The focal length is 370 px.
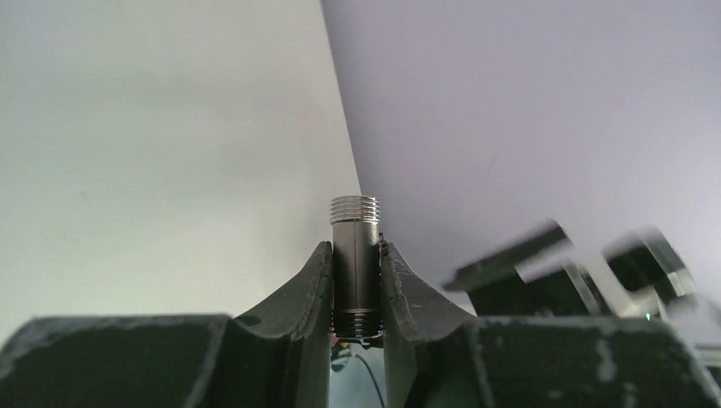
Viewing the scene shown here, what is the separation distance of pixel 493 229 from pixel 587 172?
8.58 inches

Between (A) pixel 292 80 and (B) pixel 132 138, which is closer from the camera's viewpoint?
(B) pixel 132 138

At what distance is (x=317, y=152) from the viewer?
68.6 centimetres

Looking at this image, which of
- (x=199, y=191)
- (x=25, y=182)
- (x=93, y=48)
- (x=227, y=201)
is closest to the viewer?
(x=25, y=182)

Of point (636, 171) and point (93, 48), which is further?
point (636, 171)

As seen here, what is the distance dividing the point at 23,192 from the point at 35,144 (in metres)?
0.04

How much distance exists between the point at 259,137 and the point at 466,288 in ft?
1.20

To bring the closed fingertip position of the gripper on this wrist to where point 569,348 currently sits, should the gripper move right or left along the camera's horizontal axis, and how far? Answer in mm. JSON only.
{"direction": "right", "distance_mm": 20}

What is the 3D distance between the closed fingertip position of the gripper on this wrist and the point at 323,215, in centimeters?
53.8

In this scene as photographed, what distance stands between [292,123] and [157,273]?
0.34 m

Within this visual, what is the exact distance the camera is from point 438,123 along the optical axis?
80.4 cm

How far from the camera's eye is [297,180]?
2.020 feet

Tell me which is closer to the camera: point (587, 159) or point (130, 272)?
point (130, 272)

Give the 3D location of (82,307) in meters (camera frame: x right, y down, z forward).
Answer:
(-0.233, 0.085, 0.302)

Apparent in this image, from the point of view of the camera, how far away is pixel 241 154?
499mm

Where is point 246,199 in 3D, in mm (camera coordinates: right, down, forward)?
(-158, -8, 496)

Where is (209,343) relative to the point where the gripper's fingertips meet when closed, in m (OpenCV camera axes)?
(-0.012, -0.005, -0.117)

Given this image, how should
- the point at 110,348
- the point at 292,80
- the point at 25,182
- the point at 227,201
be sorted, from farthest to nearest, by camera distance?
1. the point at 292,80
2. the point at 227,201
3. the point at 25,182
4. the point at 110,348

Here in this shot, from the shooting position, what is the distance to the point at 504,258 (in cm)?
31.6

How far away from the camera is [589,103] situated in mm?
690

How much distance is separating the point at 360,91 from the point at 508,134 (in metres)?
0.34

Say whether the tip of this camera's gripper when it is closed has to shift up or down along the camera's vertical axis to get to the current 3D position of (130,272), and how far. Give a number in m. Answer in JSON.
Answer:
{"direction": "down", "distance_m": 0.045}

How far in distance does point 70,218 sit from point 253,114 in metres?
0.28

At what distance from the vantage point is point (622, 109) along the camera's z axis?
26.52 inches

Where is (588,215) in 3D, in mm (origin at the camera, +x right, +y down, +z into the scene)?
(462, 21, 741)

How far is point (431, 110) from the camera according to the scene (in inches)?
31.55

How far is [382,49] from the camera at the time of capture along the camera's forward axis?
806 mm
